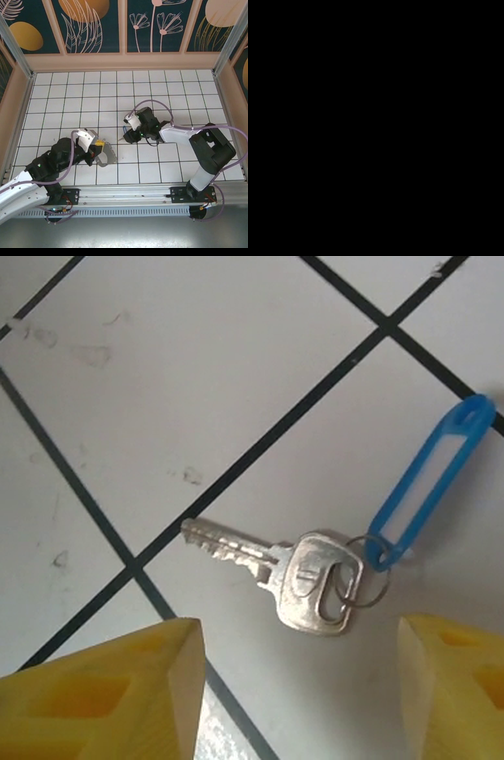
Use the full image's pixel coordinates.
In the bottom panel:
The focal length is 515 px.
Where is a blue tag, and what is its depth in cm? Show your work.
Pixel: (431, 477)
Endpoints: (371, 563), (483, 395)
Apparent span = √((483 − 371)² + (563 − 395)²) = 202 px
Actual span ≈ 5.0 cm
Depth = focal length × actual span ÷ apparent span = 515 × 5.0 ÷ 202 = 12.7 cm
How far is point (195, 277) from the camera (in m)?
0.165
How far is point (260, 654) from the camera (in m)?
0.134
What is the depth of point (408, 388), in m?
0.139
